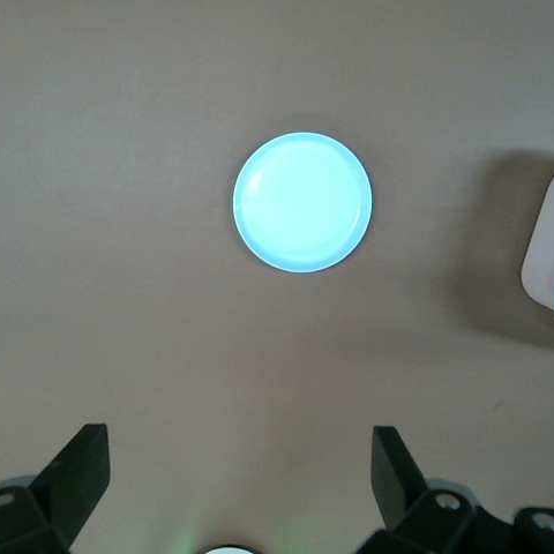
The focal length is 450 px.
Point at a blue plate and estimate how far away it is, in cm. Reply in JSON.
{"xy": [301, 191], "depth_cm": 61.2}
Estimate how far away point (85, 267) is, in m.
0.649
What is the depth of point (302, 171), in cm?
60.6
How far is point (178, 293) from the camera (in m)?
0.649
